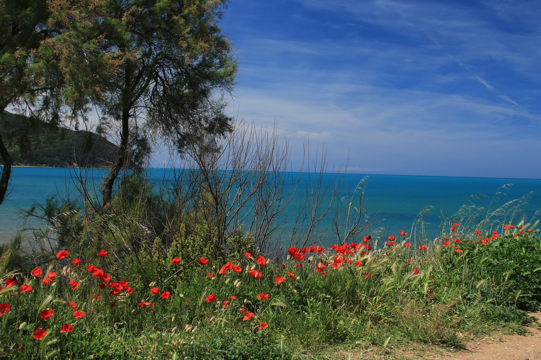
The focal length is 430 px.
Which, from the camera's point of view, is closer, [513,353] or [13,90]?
[513,353]

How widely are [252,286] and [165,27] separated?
862cm

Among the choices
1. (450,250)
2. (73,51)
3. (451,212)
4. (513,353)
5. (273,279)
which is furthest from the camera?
(451,212)

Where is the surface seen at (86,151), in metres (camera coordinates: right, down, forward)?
(-4.82, -0.76, 11.16)

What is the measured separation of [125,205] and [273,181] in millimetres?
2489

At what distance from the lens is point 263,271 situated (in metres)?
5.06

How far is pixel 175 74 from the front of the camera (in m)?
11.8

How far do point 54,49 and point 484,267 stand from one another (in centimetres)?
878

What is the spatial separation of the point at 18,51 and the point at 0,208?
65.2 ft

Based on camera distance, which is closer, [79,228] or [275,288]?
[275,288]

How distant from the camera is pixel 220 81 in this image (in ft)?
38.2

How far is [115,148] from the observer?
8.65m

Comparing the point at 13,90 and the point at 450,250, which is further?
the point at 13,90

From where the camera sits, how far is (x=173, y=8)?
1128cm

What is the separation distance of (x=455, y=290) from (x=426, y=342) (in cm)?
118

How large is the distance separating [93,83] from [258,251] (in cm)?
552

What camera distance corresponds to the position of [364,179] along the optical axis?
6.38 meters

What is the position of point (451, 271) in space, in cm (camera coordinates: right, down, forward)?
(237, 120, 568)

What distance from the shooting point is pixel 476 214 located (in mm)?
7772

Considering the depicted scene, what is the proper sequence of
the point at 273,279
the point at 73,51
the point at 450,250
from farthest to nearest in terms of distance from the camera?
the point at 73,51
the point at 450,250
the point at 273,279

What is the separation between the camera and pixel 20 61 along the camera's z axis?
8.94m

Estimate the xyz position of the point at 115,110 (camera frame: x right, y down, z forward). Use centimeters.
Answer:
(-411, -184, 1127)

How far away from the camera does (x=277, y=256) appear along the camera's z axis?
565 centimetres
